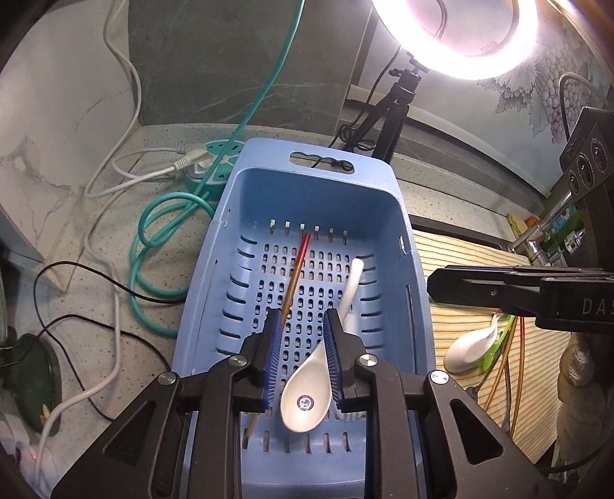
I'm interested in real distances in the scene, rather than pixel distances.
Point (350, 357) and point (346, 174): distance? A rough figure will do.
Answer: I'd say 0.20m.
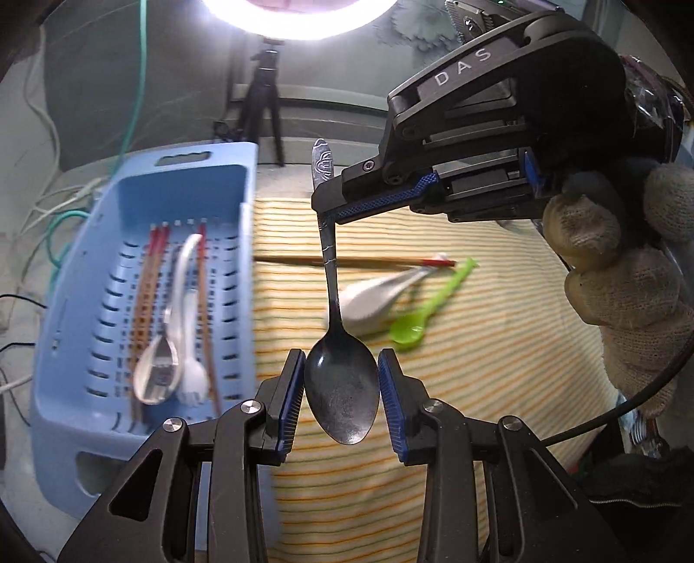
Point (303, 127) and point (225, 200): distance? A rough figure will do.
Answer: I'd say 0.21m.
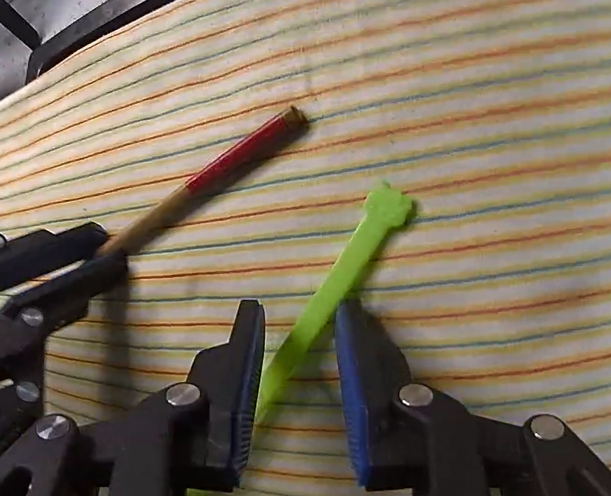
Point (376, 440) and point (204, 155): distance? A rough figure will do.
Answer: I'd say 0.11m.
